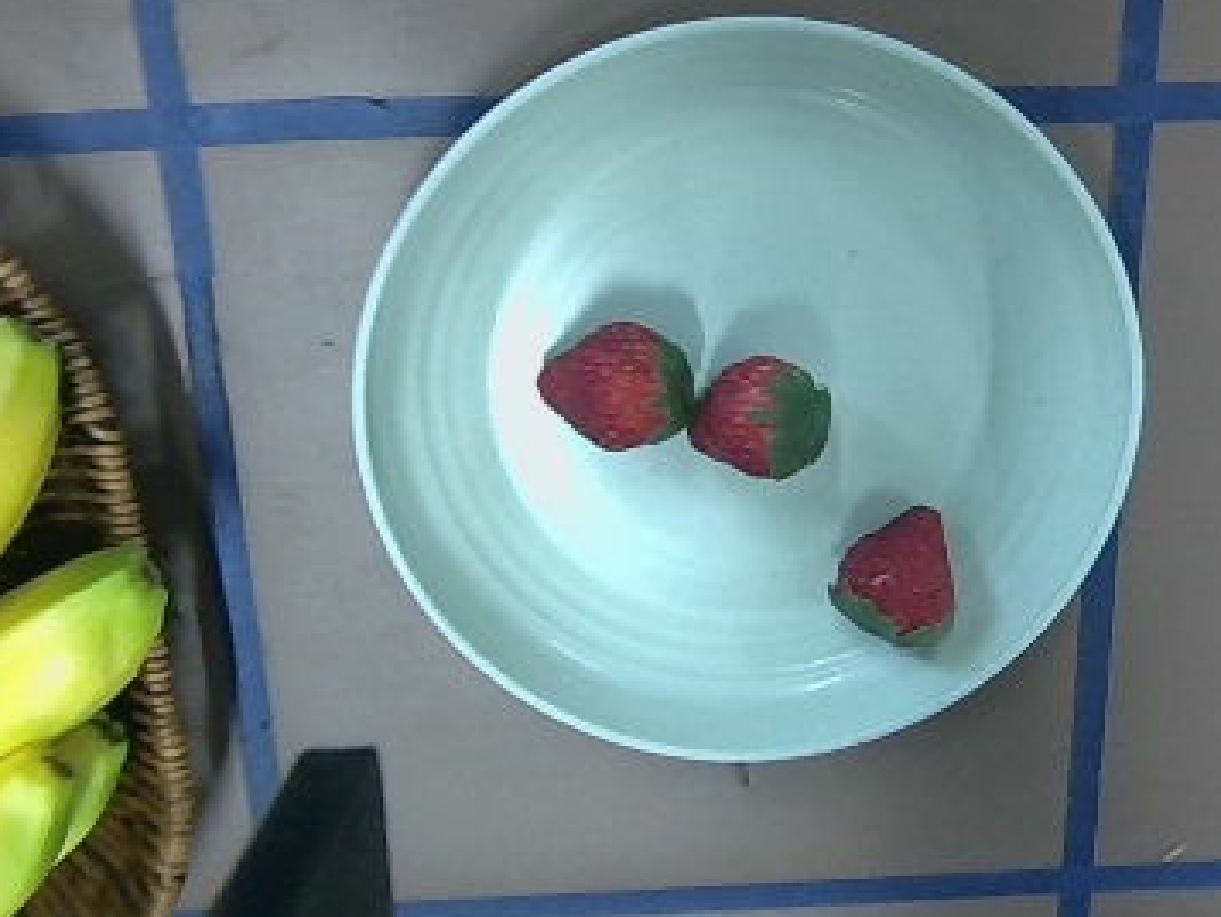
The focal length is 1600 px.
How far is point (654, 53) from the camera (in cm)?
36.6
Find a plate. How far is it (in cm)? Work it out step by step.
Pixel: (815, 196)
Opposite edges: (353, 390), (1140, 390)
Apparent size = 1140 - 353 = 787 px
True size: about 19.6 cm
Distance = focal length * true size / apparent size = 1600 * 19.6 / 787 = 39.8 cm
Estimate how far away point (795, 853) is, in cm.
47.6
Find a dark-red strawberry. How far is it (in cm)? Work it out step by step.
Pixel: (620, 384)
Opposite edges: (568, 420), (683, 352)
Apparent size = sqrt((683 - 568)^2 + (420 - 352)^2) = 134 px
True size: about 3.3 cm
Distance = focal length * true size / apparent size = 1600 * 3.3 / 134 = 39.4 cm
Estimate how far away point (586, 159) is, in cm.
38.7
